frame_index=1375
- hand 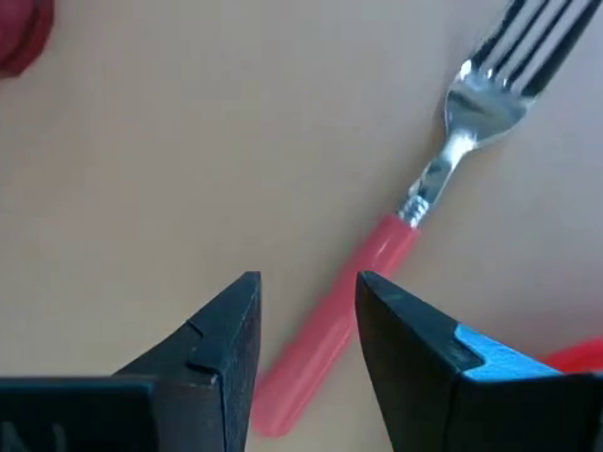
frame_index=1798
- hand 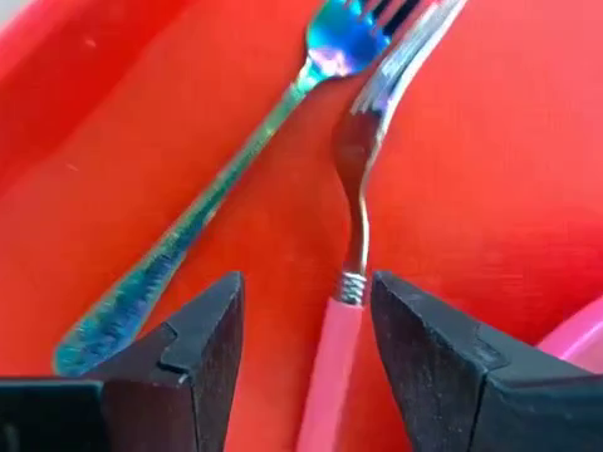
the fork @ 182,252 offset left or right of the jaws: 1.6 in to the left.
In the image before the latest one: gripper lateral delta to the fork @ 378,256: 1.0 in to the right.
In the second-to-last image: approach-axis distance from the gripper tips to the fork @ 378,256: 1.5 in.
